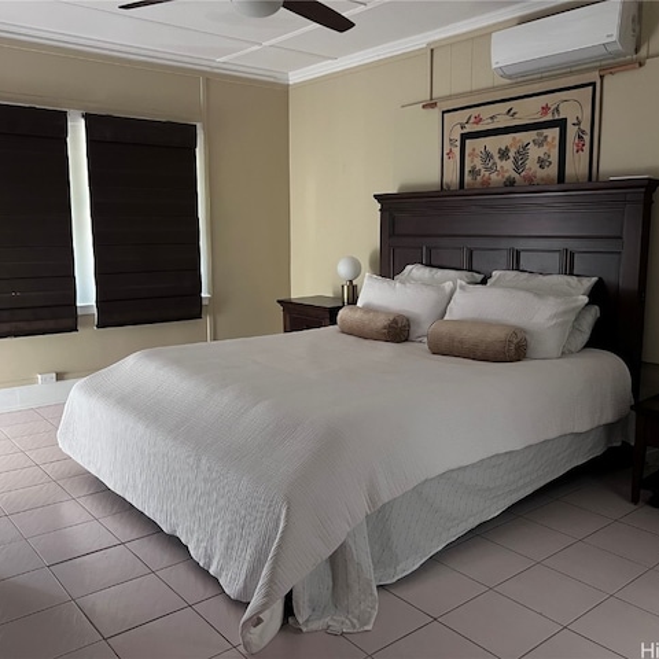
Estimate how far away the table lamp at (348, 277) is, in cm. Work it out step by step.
Endpoints: (347, 256), (354, 304)
True size: about 37.5 cm
Apparent size = sqrt((354 - 347)^2 + (304 - 256)^2) = 49 px
Focal length: about 660 px
Depth = focal length * true size / apparent size = 660 * 37.5 / 49 = 505.1 cm
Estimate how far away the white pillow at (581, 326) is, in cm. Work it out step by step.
Endpoints: (593, 304), (571, 354)
True size: about 29.0 cm
Apparent size = sqrt((593 - 571)^2 + (354 - 304)^2) = 55 px
Depth = focal length * true size / apparent size = 660 * 29.0 / 55 = 348.0 cm
